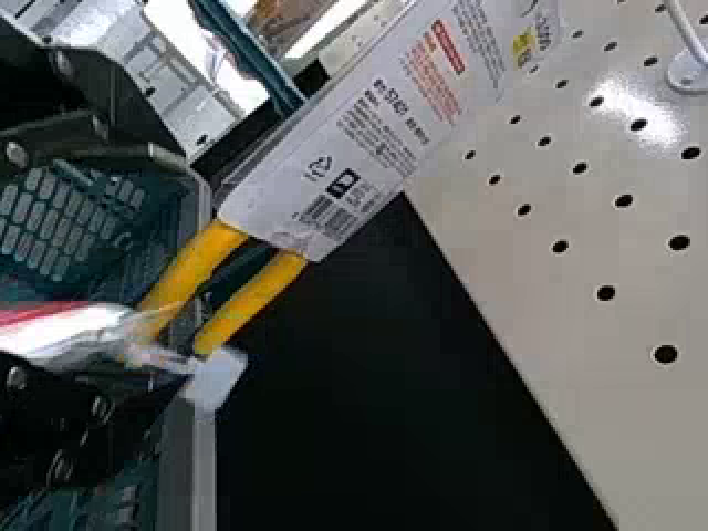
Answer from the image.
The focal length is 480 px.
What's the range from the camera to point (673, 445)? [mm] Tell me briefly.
The camera is 123mm from point (673, 445).
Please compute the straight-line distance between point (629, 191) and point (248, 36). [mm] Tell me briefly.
Close to 152mm.
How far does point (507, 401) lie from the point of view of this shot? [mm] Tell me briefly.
Around 164mm.
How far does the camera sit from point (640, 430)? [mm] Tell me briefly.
Somewhere near 130mm.
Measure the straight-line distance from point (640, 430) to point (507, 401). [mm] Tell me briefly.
Somewhere around 44mm.
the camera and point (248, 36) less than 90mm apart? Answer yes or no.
no
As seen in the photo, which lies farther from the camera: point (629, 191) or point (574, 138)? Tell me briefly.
Point (574, 138) is further.
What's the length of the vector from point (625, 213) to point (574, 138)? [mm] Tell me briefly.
approx 54mm
